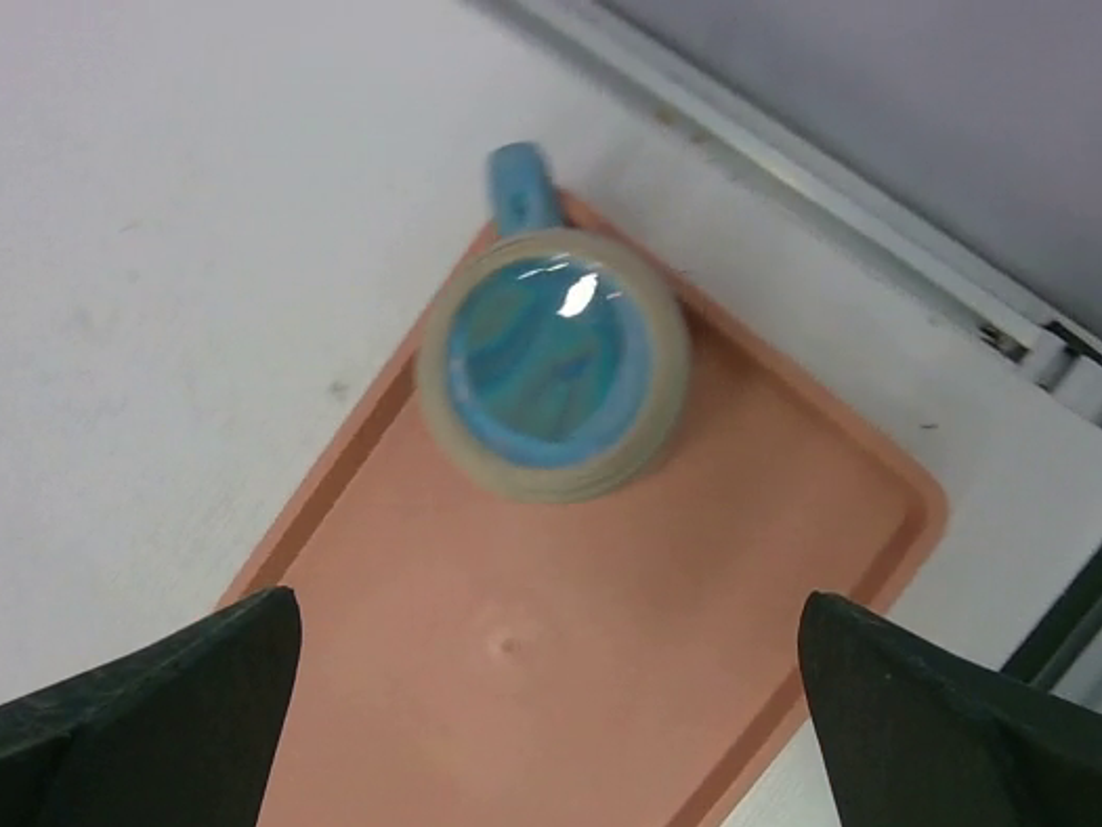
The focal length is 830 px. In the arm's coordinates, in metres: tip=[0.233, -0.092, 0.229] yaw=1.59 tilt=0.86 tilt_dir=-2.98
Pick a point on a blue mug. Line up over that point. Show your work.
Blue mug: pixel (553, 366)
Spot straight below the gripper: (636, 536)
Gap right in the picture ≈ -0.016 m
Gap up in the picture ≈ 0.058 m
Picture right, in the arm's axes = (cos(yaw), sin(yaw)) = (cos(1.59), sin(1.59)) = (-0.019, 1.000)
Picture up, in the arm's axes = (-sin(yaw), cos(yaw)) = (-1.000, -0.019)
Move = gap right × picture right + gap up × picture up = -0.016 × (-0.019, 1.000) + 0.058 × (-1.000, -0.019) = (-0.058, -0.017) m
Goal = tip + move = (0.233, -0.092) + (-0.058, -0.017) = (0.175, -0.109) m
Distance to move = √((-0.058)² + (-0.017)²) = 0.060 m
Lined up before moving (within 0.02 m)? 0.060 ≥ 0.02, so no
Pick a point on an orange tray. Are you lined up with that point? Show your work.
Orange tray: pixel (548, 691)
Spot straight below the gripper: (636, 536)
Gap right in the picture ≈ -0.038 m
Gap up in the picture ≈ -0.070 m
Picture right, in the arm's axes = (cos(yaw), sin(yaw)) = (cos(1.59), sin(1.59)) = (-0.019, 1.000)
Picture up, in the arm's axes = (-sin(yaw), cos(yaw)) = (-1.000, -0.019)
Move = gap right × picture right + gap up × picture up = -0.038 × (-0.019, 1.000) + (-0.070) × (-1.000, -0.019) = (0.071, -0.037) m
Goal = tip + move = (0.233, -0.092) + (0.071, -0.037) = (0.304, -0.129) m
Distance to move = √(0.071² + (-0.037)²) = 0.080 m
Lined up (within 0.02 m)? 0.080 ≥ 0.02, so no
